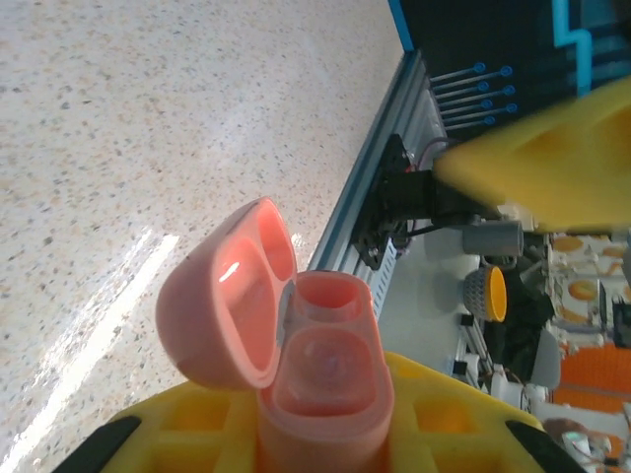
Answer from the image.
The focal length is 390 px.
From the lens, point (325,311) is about 8.6 cm away.
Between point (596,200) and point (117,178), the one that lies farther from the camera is point (117,178).
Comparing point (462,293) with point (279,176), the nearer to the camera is point (279,176).
